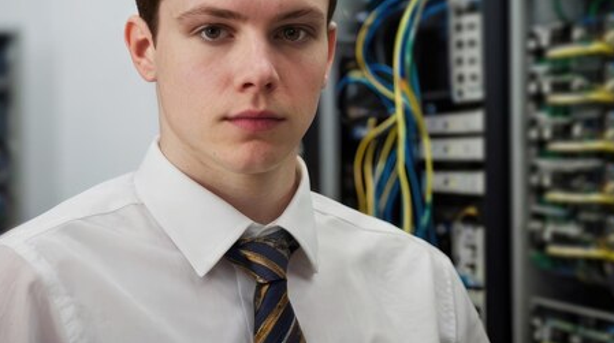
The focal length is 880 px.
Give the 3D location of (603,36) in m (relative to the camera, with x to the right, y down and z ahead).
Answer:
(0.81, -0.37, 2.40)

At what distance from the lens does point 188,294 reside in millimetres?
1083

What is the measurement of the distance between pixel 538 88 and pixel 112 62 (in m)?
3.32

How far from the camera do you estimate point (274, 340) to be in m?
1.07

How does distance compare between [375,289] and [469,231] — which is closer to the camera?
[375,289]

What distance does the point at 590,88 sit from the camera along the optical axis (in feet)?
7.99

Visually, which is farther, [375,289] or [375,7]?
[375,7]

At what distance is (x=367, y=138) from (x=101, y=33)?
118 inches

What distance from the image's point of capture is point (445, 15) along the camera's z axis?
8.35 feet

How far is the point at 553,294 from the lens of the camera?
256cm

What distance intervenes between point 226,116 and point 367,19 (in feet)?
5.44

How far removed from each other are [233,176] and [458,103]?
1.57 meters

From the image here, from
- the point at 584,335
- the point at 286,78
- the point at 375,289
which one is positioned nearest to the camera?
the point at 286,78

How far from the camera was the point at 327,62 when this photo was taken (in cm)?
114

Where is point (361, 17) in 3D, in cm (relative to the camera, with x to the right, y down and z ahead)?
(17, -47, 268)

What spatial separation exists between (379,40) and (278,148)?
1.64m

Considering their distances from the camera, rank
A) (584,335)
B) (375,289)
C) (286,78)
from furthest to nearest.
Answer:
1. (584,335)
2. (375,289)
3. (286,78)

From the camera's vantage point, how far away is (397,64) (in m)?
2.50

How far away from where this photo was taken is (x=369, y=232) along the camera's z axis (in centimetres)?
129

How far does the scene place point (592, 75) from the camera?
2501 millimetres

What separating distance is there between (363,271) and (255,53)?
0.39 metres

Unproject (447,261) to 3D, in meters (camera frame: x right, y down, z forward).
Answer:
(0.21, 0.13, 1.30)

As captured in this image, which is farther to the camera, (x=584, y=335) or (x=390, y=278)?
(x=584, y=335)
